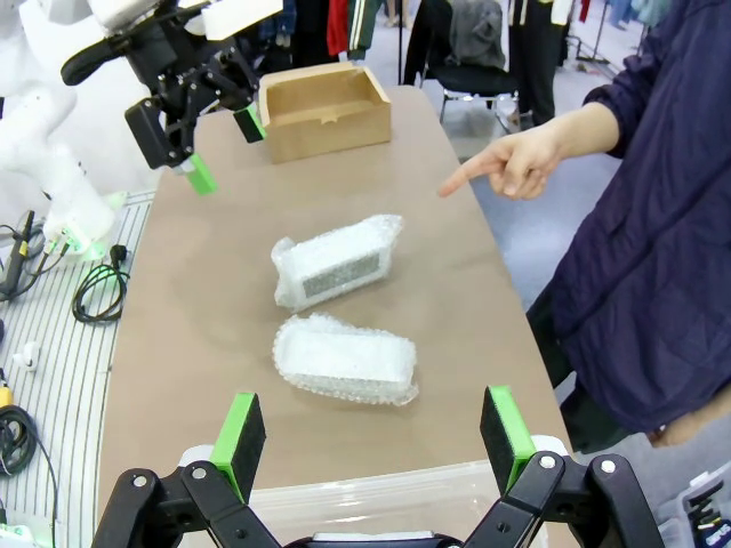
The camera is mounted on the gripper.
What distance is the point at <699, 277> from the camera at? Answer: 35.4cm.
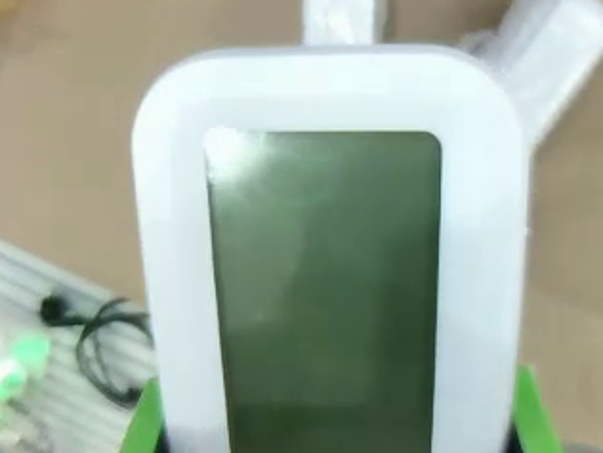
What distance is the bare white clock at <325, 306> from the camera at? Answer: 11.1cm.
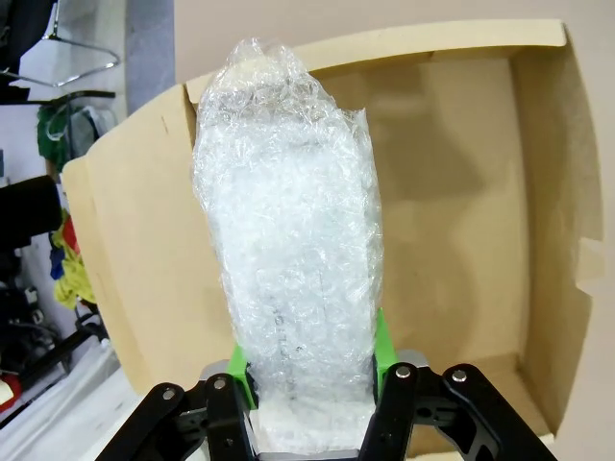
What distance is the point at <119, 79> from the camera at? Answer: 119.6cm.
